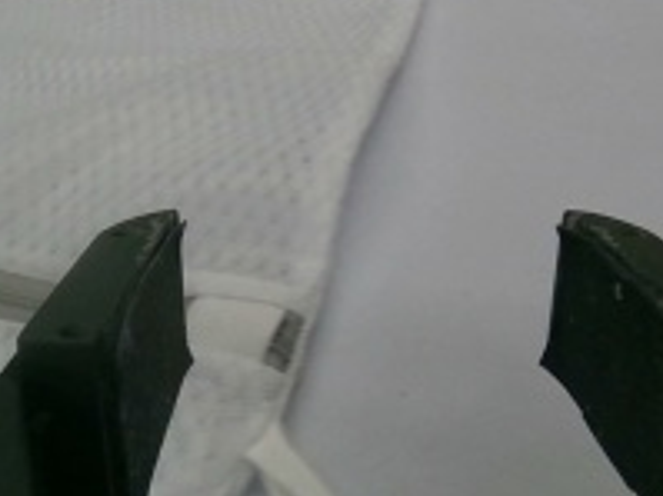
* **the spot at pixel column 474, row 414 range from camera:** 16.2 centimetres
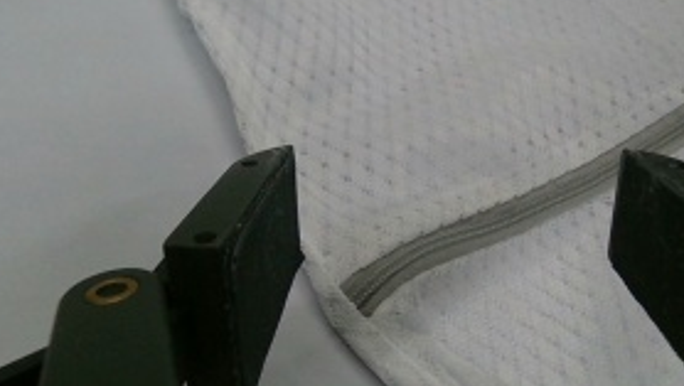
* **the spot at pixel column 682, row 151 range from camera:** 18.6 centimetres
